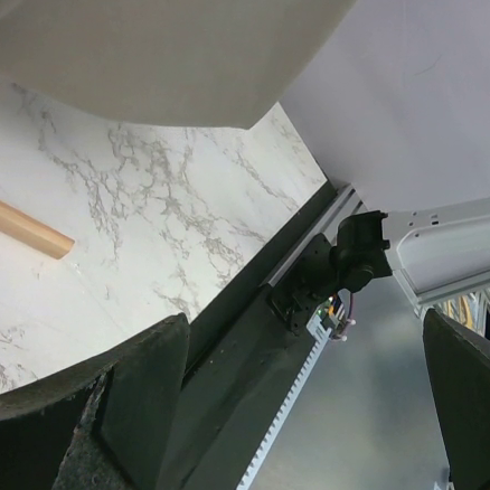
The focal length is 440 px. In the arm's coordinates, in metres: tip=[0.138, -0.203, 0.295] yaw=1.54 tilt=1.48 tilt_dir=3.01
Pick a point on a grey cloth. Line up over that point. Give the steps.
Grey cloth: pixel (161, 59)
Going straight down, the gripper lands at: (7, 432)
Gap right in the image ≈ -0.030 m (as if seen from straight overhead; perspective puts the point's pixel right of the landing spot)
Gap up in the image ≈ 0.230 m
Image right, in the arm's axes = (cos(yaw), sin(yaw)) = (cos(1.54), sin(1.54)) = (0.031, 1.000)
Image up, in the arm's axes = (-sin(yaw), cos(yaw)) = (-1.000, 0.031)
Move = gap right × image right + gap up × image up = -0.030 × (0.031, 1.000) + 0.230 × (-1.000, 0.031) = (-0.231, -0.023) m
New position = tip + move = (0.138, -0.203) + (-0.231, -0.023) = (-0.093, -0.226) m
Distance to move = √((-0.231)² + (-0.023)²) = 0.232 m
Lined up before moving (within 0.02 m)? 0.232 ≥ 0.02, so no
